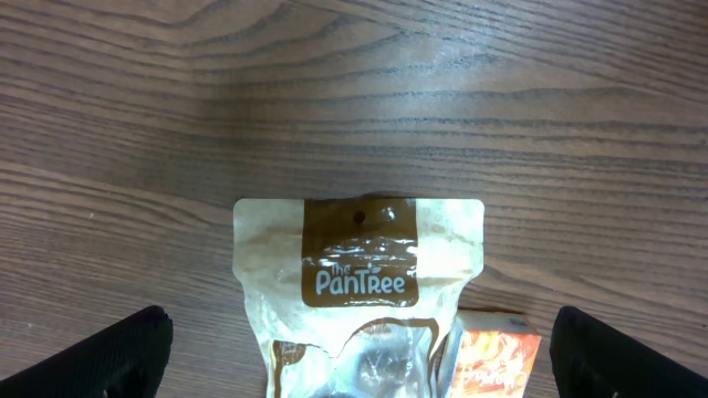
Prompt: From the camera's view, does the packet at (492,338) sit to the right or to the left of the beige PanTree pouch at (355,266)? Answer in JSON.
Response: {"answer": "right"}

Prompt: The beige PanTree pouch at (355,266) stays where it is. Does the packet at (492,338) need to move up or down in the image to get there? Answer in JSON.
Response: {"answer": "up"}

